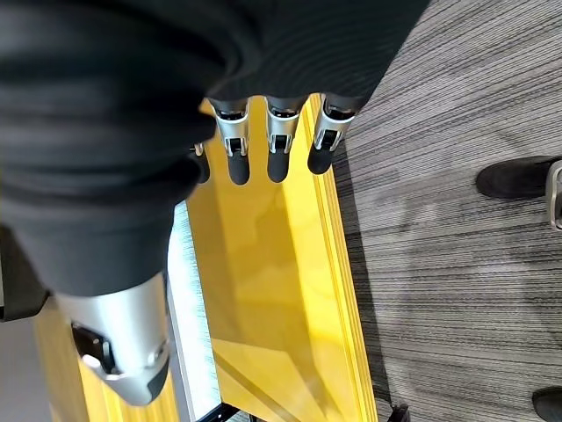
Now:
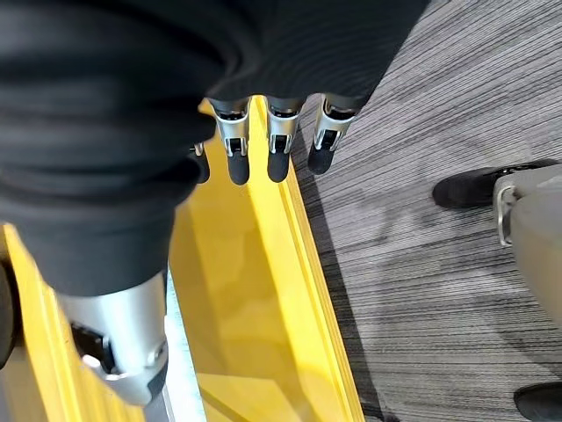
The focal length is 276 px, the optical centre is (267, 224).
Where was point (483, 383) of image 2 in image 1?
[501, 380]
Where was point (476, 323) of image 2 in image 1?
[504, 320]
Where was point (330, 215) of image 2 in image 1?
[360, 196]
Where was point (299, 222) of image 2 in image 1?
[329, 200]
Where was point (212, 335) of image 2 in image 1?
[229, 304]
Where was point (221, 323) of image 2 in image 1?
[240, 294]
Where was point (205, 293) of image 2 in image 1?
[225, 263]
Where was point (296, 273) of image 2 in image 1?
[320, 251]
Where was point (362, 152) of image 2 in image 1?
[403, 130]
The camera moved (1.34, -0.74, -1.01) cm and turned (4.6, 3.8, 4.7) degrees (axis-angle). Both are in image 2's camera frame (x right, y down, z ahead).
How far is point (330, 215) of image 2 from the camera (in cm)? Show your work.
Match in image 1: (360, 196)
Lens distortion: small
Without the rotation = (360, 196) rotated by (-4.6, -3.8, -4.7) degrees = (338, 212)
Parallax in x = 338 - 330 = 8 px, too small to triangulate
Depth ≈ 62.9 cm
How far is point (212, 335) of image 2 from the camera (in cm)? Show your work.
Match in image 1: (229, 304)
Lens distortion: small
Without the rotation = (229, 304) rotated by (-4.6, -3.8, -4.7) degrees = (217, 333)
Parallax in x = 217 - 212 = 5 px, too small to triangulate
Depth ≈ 60.6 cm
